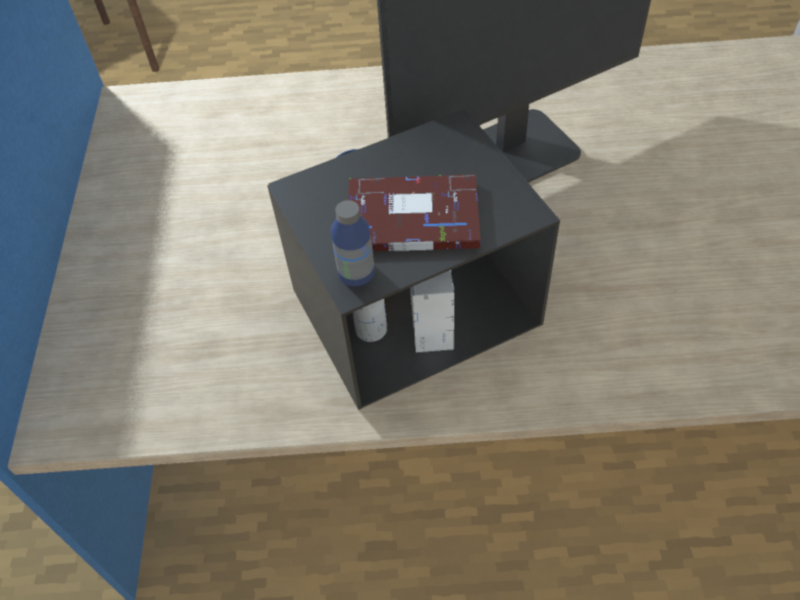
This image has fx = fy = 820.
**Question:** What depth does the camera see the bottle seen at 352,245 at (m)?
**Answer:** 1.06 m

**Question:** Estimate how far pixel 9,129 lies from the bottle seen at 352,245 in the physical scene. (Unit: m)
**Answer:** 0.70 m

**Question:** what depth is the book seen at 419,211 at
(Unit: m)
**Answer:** 1.19 m

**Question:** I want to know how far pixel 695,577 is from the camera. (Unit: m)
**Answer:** 1.78 m

